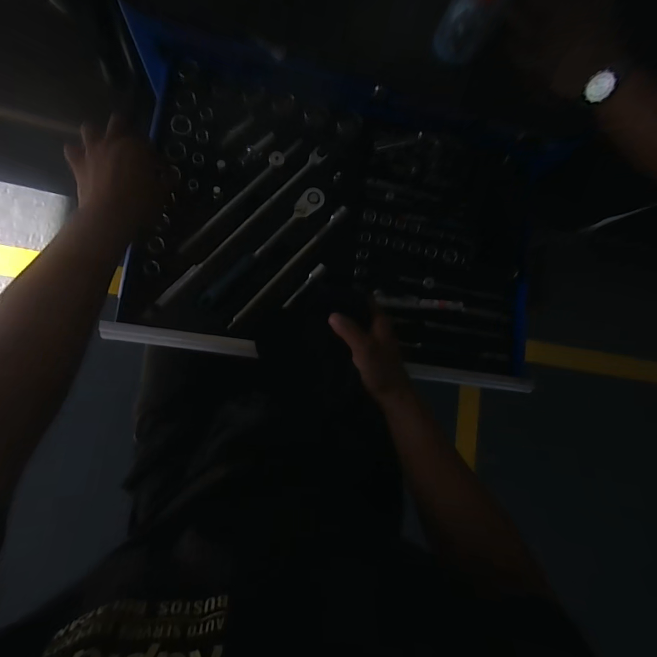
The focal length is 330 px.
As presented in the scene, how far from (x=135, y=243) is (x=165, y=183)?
0.294ft

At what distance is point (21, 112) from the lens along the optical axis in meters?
1.391

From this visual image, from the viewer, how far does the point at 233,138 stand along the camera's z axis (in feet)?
1.552

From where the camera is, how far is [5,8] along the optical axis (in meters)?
1.227

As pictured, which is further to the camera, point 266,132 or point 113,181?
point 266,132

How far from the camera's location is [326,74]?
1.559ft

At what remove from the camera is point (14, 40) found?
1.284 meters

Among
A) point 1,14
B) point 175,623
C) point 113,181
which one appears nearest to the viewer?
point 175,623

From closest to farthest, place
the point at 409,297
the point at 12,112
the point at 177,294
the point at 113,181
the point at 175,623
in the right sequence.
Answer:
1. the point at 175,623
2. the point at 113,181
3. the point at 177,294
4. the point at 409,297
5. the point at 12,112

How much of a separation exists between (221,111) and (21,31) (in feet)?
5.148

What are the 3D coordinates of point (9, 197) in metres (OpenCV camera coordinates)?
(-1.146, -0.470, 1.183)

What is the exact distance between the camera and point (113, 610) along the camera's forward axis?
187 mm

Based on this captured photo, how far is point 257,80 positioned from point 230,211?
0.194 meters

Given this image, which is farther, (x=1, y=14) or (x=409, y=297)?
(x=1, y=14)

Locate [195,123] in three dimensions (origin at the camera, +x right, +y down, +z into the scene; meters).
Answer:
(-0.184, -0.284, 0.457)

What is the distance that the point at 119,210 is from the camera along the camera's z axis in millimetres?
354

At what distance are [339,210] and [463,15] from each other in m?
0.272

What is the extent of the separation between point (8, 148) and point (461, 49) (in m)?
1.879

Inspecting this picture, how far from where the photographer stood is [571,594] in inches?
20.28

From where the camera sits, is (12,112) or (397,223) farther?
(12,112)

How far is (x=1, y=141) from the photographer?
54.84 inches

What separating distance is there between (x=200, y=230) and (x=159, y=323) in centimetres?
13.9

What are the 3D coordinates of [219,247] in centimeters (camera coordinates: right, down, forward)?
(-15.3, -11.4, 46.4)
